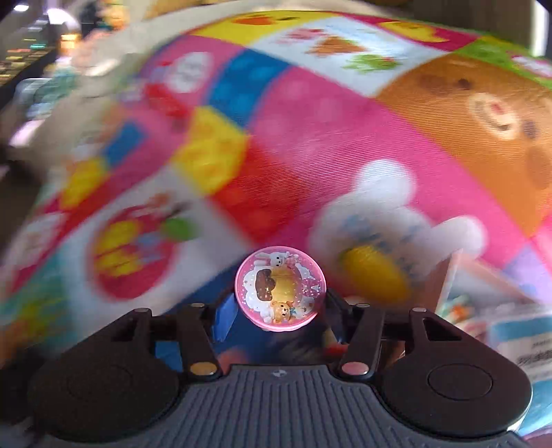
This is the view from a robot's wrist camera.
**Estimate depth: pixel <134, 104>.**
15.2 in

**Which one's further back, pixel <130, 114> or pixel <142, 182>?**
Pixel <130, 114>

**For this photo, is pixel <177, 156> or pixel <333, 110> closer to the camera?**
Pixel <333, 110>

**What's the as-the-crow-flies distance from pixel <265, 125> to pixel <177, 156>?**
5.7 in

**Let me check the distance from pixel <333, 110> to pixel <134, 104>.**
15.3 in

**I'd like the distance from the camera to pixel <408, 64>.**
7.4 in

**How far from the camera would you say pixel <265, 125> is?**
9.9 in

